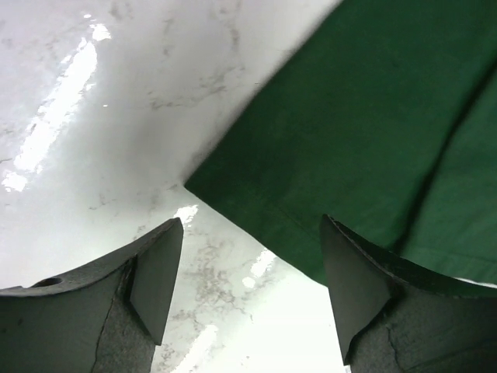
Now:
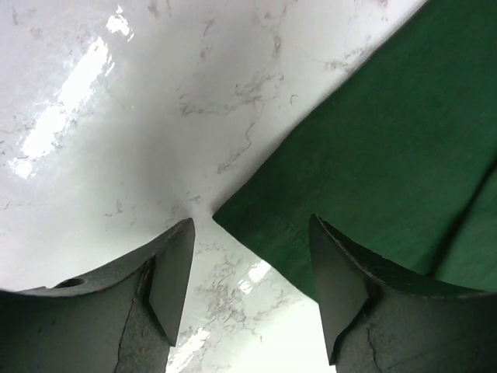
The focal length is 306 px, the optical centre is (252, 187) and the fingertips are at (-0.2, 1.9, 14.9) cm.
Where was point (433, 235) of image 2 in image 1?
[404, 196]
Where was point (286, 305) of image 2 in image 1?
[273, 283]
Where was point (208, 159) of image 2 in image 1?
[181, 149]
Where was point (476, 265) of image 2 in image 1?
[449, 223]
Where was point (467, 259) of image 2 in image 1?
[440, 217]
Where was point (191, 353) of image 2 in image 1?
[185, 336]
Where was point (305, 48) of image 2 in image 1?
[262, 38]
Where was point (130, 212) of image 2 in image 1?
[113, 204]
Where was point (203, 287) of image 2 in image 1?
[189, 271]
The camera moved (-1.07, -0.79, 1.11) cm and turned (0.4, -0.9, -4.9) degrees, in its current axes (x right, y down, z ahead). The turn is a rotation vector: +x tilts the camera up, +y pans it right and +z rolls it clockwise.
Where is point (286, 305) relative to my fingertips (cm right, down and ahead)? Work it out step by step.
Match in image 1: (273, 283)
Lens distortion: small
Without the rotation = (273, 283) rotated by (-0.4, 0.9, 4.9) degrees = (269, 287)
Disparity in y = 287 - 305 = -18 px
Pixels from centre = 287 - 187 = 100 px
Depth = (focal length * move down - pixels from centre * move ahead) / disparity = (306 * (-0.79) - 100 * 1.11) / (-18) = (-241.74 - 111) / (-18) = -352.74 / (-18) = 19.6 cm
Right of the camera = (x - centre x) * depth / focal length = (286 - 252) * 19.6 / 306 = 2.2 cm
Down from the camera = (y - centre y) * depth / focal length = (305 - 187) * 19.6 / 306 = 7.6 cm
From the fingertips = (right, down, depth) - fingertips = (2.2, 7.6, 19.6) - (-0.2, 1.9, 14.9) = (2.4, 5.7, 4.7) cm
If I closed now, would that point be between the fingertips? no
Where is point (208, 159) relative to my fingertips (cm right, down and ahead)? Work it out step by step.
Match in image 1: (181, 149)
Lens distortion: small
Without the rotation = (181, 149) rotated by (-0.4, 0.9, 4.9) degrees = (189, 146)
Disparity in x = 189 - 208 = -19 px
Pixels from centre = 189 - 252 = -63 px
Depth = (focal length * move right - pixels from centre * move ahead) / disparity = (306 * (-1.07) - (-63) * 1.11) / (-19) = (-327.42 - (-69.93)) / (-19) = -257.49 / (-19) = 13.6 cm
Right of the camera = (x - centre x) * depth / focal length = (208 - 252) * 13.6 / 306 = -2.0 cm
Down from the camera = (y - centre y) * depth / focal length = (159 - 187) * 13.6 / 306 = -1.2 cm
From the fingertips = (right, down, depth) - fingertips = (-2.0, -1.2, 13.6) - (-0.2, 1.9, 14.9) = (-1.8, -3.1, -1.3) cm
If I closed now, would that point be between the fingertips? no
